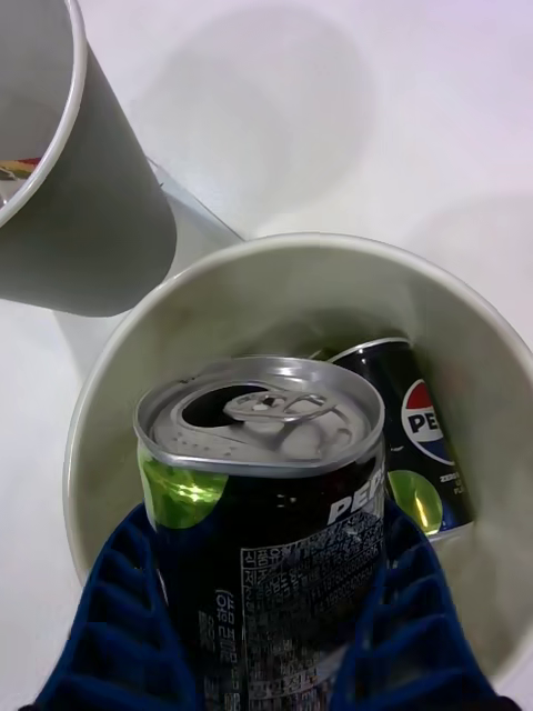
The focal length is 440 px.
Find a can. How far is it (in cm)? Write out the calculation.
Location: (422, 472)
Endpoints: (365, 343), (453, 533)
Size in the image = sqrt((453 - 365)**2 + (533 - 343)**2) = 209 px
Real size ~ 10.2 cm
Distance = focal length * real size / size in the image = 440 * 10.2 / 209 = 21.5 cm
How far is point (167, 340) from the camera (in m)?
0.230
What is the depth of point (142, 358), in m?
0.222
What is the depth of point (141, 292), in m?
0.411
